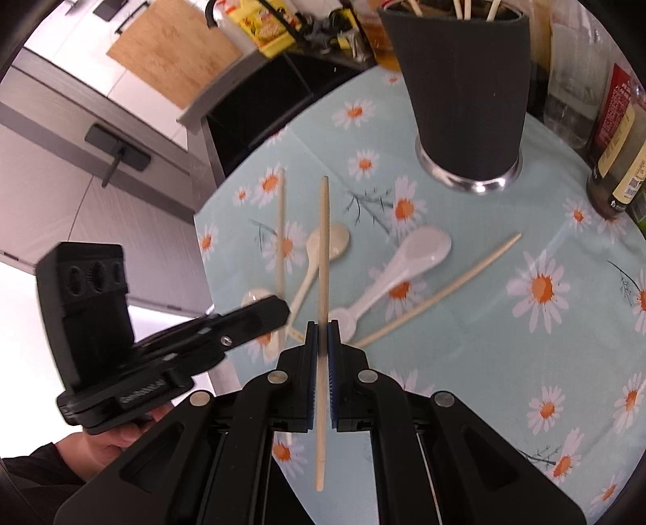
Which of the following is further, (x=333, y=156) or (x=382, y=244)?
(x=333, y=156)

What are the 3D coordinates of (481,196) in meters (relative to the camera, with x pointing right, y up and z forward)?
(0.149, 0.067, 0.188)

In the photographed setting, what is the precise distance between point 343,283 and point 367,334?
5.2 cm

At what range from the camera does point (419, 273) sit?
0.617 feet

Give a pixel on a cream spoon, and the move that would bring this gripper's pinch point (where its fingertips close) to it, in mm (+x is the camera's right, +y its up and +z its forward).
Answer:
(339,238), offset (17, 65, 107)

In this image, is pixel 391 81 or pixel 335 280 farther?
pixel 391 81

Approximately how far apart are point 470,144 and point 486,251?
0.293ft

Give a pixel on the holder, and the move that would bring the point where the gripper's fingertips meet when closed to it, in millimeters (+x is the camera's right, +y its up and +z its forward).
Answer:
(468,93), offset (92, 146, -24)

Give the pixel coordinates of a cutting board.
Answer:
(174, 49)

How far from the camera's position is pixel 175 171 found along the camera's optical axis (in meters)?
0.74

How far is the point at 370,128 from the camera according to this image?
26.9cm

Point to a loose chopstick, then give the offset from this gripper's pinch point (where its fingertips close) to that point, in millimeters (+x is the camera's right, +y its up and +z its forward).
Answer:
[443, 294], offset (100, 15, 56)

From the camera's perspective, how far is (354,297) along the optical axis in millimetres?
221

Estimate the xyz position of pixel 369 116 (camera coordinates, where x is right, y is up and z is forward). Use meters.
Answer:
(0.064, 0.198, 0.276)

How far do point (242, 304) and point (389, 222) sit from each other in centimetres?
18.7

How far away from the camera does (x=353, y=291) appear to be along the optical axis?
223mm

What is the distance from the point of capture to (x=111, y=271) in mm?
130

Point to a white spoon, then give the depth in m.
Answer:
(396, 271), 0.194 m

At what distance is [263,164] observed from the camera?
34.1cm

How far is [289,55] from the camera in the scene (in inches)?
19.86

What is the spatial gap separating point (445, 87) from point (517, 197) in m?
0.13

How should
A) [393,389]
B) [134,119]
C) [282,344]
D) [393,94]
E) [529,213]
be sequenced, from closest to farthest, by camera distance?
[393,389] → [529,213] → [282,344] → [393,94] → [134,119]
